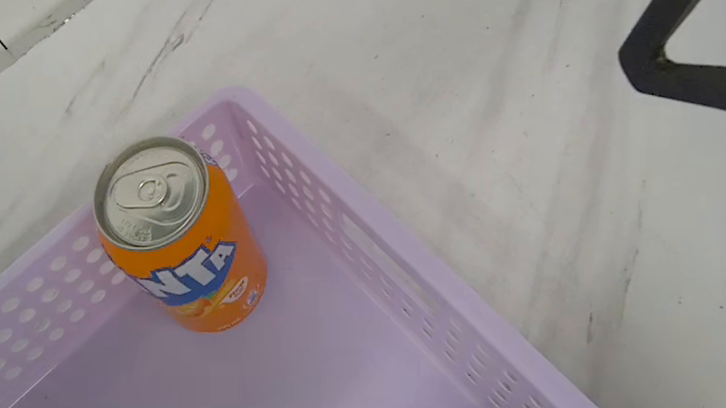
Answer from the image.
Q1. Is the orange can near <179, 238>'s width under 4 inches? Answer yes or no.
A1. Yes

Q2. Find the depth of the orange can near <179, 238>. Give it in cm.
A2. 27.0 centimeters

